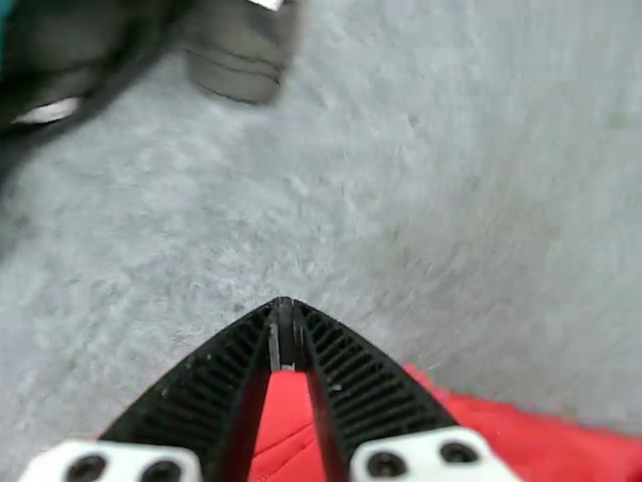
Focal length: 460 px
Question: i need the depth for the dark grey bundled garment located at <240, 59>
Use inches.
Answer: ~7.8 inches.

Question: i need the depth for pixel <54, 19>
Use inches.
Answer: ~6.7 inches.

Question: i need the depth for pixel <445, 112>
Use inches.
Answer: ~8.6 inches.

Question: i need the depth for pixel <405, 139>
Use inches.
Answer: ~8.6 inches.

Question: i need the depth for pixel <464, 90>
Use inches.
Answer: ~8.6 inches.

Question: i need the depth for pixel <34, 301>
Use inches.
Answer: ~8.2 inches.

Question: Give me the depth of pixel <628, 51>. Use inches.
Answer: ~8.7 inches.

